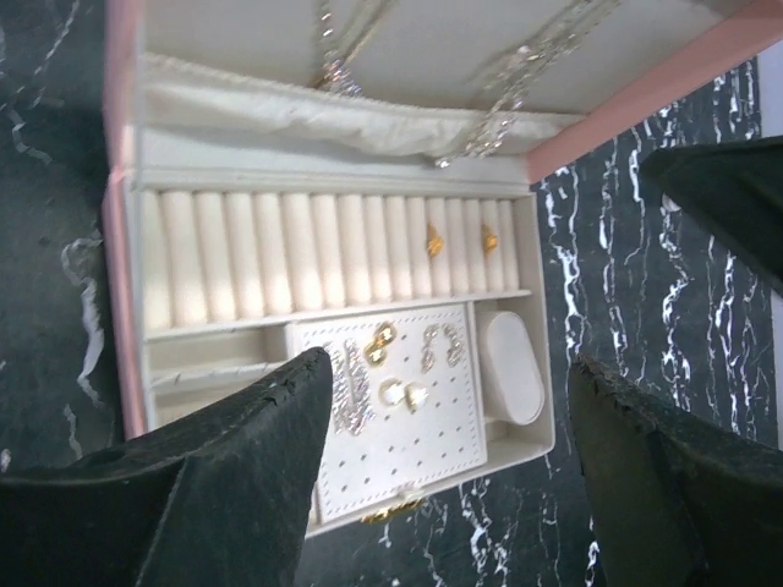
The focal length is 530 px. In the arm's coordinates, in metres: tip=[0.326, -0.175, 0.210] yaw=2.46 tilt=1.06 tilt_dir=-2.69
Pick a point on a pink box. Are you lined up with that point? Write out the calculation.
Pink box: at (701, 55)
Spot straight below the gripper: (278, 341)
Gap right in the image: about 0.140 m
Gap up in the image: about 0.130 m
Image right, in the arm's axes = (cos(yaw), sin(yaw)) = (cos(2.46), sin(2.46)) = (-0.777, 0.630)
Image up, in the arm's axes = (-sin(yaw), cos(yaw)) = (-0.630, -0.777)
Move = gap right * image right + gap up * image up = 0.140 * (-0.777, 0.630) + 0.130 * (-0.630, -0.777) = (-0.191, -0.013) m
New position = tip + move = (0.326, -0.175) + (-0.191, -0.013) = (0.135, -0.188) m
Distance to move = sqrt((-0.191)^2 + (-0.013)^2) = 0.191 m
Lined up (within 0.02 m)? 0.191 >= 0.02, so no
